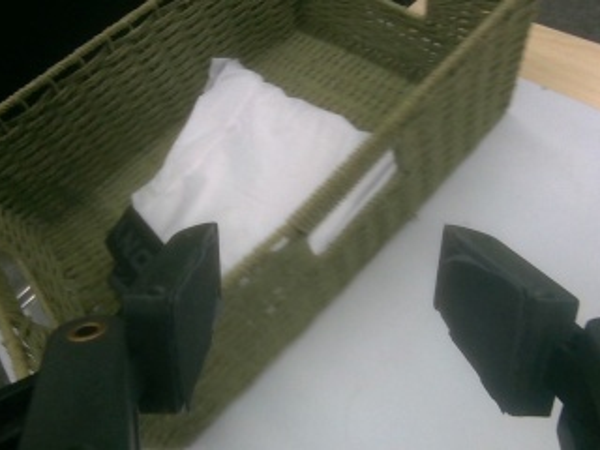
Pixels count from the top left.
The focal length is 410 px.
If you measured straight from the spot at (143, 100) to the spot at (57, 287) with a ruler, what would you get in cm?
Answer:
18.7 cm
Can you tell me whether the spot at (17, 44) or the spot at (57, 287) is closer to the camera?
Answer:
the spot at (57, 287)
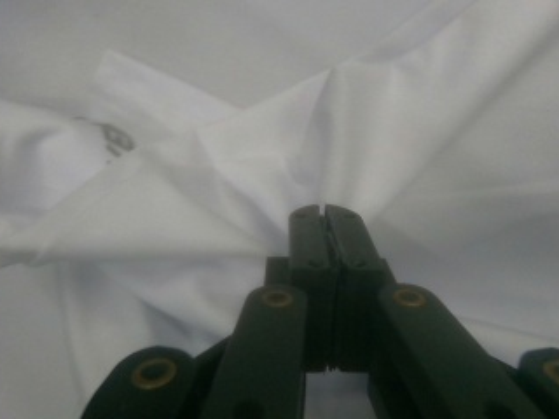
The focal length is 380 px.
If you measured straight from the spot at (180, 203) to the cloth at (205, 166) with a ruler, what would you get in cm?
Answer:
2.5 cm
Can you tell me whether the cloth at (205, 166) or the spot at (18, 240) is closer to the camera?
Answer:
the spot at (18, 240)
